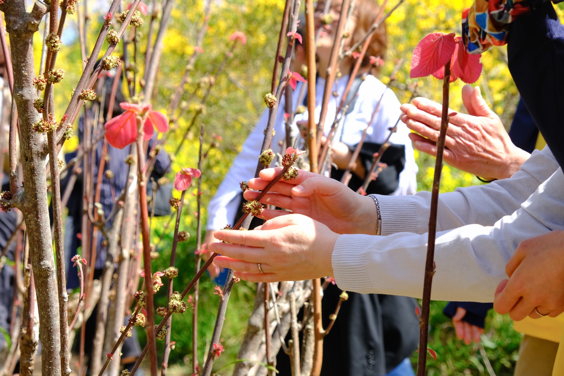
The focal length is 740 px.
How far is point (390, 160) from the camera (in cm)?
155.1
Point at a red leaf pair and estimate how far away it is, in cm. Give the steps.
Position in the image: (441, 55)
Opposite edges: (413, 51), (481, 66)
Apparent size = sqrt((481 - 413)^2 + (66 - 51)^2) = 70 px
True size ≈ 8.2 cm
Distance from the camera = focal length * true size / apparent size = 740 * 8.2 / 70 = 86.7 cm
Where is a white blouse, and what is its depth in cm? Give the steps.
Position in the image: (348, 136)
Opposite edges: (208, 205), (399, 105)
Apparent size = sqrt((399 - 208)^2 + (205 - 105)^2) = 216 px
True size ≈ 46.6 cm
Distance from the camera = focal length * true size / apparent size = 740 * 46.6 / 216 = 159.6 cm
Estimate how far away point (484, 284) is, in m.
0.997
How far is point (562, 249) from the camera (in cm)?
88.8
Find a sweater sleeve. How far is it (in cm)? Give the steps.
Position in the image: (466, 201)
Opposite edges: (382, 225), (558, 167)
Apparent size = sqrt((558 - 382)^2 + (225 - 167)^2) = 185 px
True size ≈ 29.8 cm
Distance from the camera = focal length * true size / apparent size = 740 * 29.8 / 185 = 119.2 cm
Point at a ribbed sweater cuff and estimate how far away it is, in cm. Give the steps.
Position in the image: (351, 263)
Opposite edges: (350, 234), (353, 290)
Apparent size = sqrt((353 - 350)^2 + (290 - 234)^2) = 56 px
True size ≈ 7.5 cm
Distance from the camera = focal length * true size / apparent size = 740 * 7.5 / 56 = 99.1 cm
